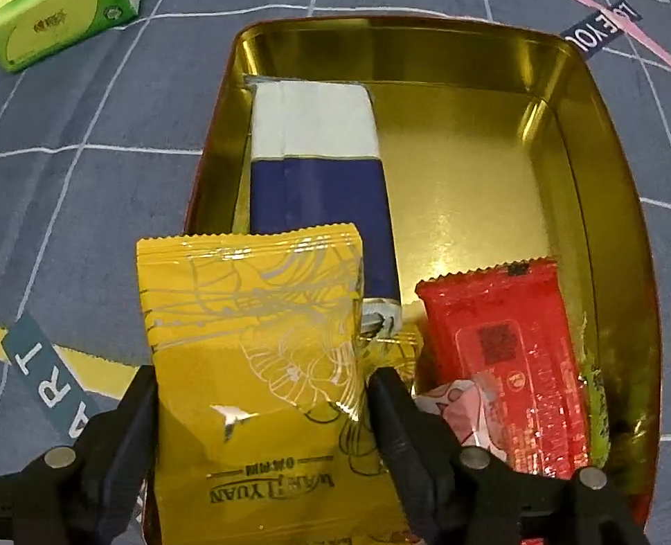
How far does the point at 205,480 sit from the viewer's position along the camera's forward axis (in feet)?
0.312

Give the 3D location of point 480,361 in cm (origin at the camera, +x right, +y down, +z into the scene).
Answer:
(5.0, 3.0, 13.5)

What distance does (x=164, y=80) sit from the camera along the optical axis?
23.7cm

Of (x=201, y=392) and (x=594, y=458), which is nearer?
(x=201, y=392)

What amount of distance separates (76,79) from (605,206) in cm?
34.4

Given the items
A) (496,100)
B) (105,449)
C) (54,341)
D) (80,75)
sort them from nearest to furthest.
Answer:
(105,449)
(54,341)
(496,100)
(80,75)

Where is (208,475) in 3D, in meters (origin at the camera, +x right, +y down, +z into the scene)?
(-0.030, 0.052, 0.095)

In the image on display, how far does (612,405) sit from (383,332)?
0.365ft

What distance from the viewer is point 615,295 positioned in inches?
6.23

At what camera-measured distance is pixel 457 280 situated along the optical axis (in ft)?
0.498

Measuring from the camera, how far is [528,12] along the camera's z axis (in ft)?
0.809

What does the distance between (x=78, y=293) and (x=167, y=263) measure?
119 mm

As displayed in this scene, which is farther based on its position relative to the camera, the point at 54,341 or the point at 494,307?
the point at 54,341

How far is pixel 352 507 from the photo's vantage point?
10.4 centimetres

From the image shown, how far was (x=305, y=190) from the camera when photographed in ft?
0.523

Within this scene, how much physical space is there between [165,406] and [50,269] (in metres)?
0.155

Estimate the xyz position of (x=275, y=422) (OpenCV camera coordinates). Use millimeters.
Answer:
(-14, 38, 102)

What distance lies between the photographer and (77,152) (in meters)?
0.221

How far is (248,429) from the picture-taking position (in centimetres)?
10.0

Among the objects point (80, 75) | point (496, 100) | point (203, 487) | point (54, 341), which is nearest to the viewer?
point (203, 487)

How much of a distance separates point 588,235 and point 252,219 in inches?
6.39

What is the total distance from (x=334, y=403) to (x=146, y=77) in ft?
0.799

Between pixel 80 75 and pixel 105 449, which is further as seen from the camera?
pixel 80 75
